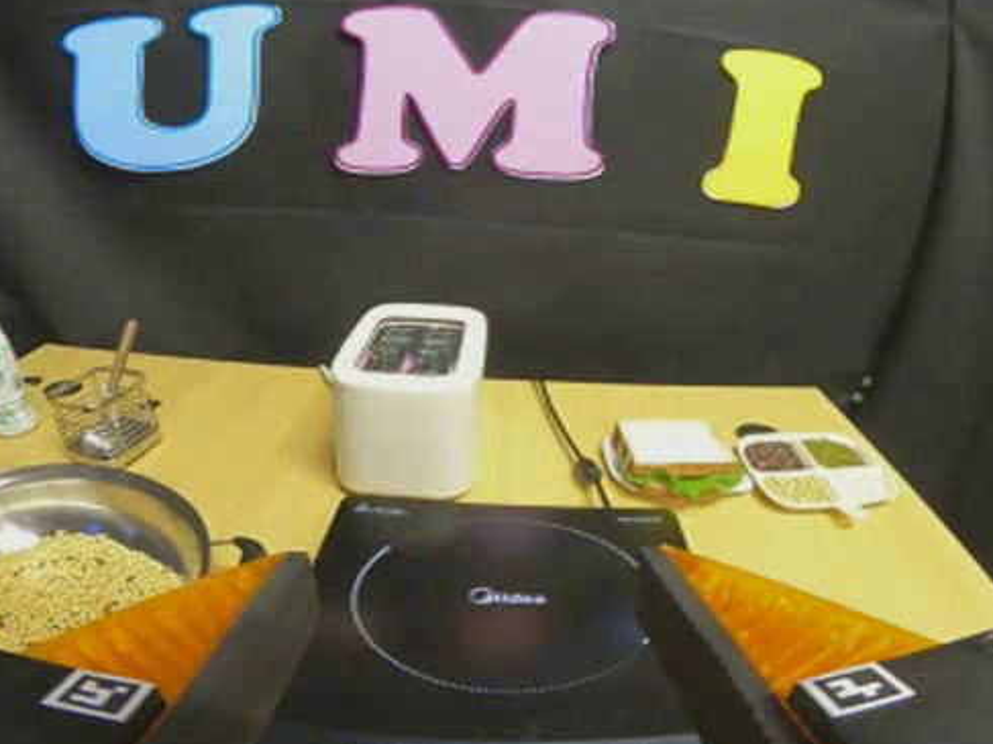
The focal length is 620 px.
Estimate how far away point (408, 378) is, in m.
0.500
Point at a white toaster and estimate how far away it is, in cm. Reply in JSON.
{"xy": [402, 376], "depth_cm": 50.3}
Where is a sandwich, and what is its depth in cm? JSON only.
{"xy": [675, 461], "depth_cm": 53.7}
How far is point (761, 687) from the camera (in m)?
0.075
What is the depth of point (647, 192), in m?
0.830
